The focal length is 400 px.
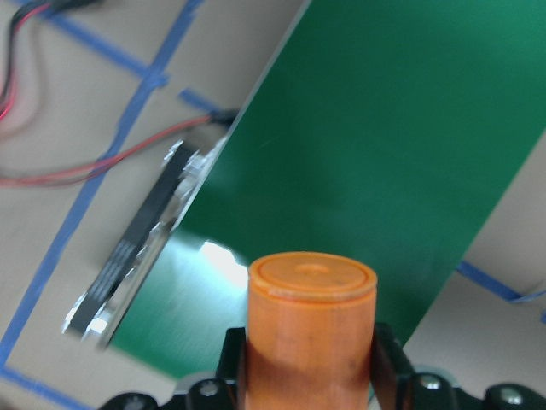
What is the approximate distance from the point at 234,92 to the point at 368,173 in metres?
0.114

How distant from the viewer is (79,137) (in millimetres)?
264

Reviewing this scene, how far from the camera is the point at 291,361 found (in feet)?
0.418

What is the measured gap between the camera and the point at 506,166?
8.19 inches

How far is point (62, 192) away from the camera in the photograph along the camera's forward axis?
269 millimetres

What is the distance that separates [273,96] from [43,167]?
173 mm

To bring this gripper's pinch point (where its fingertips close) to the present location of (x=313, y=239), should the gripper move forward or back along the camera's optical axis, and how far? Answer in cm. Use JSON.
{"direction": "forward", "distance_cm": 5.0}

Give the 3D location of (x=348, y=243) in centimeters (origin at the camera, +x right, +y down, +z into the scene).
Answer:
(3.9, 2.0, 21.1)

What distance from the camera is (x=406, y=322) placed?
220 millimetres

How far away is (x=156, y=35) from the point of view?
0.257m

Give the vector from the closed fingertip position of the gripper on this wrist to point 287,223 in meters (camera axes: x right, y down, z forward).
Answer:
(-0.006, -0.049, 0.047)

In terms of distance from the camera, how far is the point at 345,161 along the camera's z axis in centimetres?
20.4

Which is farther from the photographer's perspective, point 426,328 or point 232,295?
point 426,328

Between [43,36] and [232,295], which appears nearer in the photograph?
[232,295]

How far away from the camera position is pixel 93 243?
277mm

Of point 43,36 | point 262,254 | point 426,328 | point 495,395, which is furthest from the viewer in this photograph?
point 426,328

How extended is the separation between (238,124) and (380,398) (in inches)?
5.33

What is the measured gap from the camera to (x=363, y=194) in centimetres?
20.7

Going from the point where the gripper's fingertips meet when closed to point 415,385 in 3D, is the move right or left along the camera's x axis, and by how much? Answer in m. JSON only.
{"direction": "right", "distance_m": 0.027}

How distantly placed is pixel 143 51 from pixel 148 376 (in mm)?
230

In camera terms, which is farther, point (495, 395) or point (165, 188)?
point (165, 188)

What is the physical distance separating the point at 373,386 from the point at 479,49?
0.552ft

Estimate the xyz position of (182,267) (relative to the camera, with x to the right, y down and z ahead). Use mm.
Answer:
(-49, 32, 209)

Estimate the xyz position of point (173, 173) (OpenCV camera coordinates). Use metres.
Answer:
(-0.068, -0.022, 0.264)

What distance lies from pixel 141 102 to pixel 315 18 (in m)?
0.132

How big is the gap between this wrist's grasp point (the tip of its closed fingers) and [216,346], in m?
0.075

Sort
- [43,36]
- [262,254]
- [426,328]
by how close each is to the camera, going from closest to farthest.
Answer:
[262,254], [43,36], [426,328]
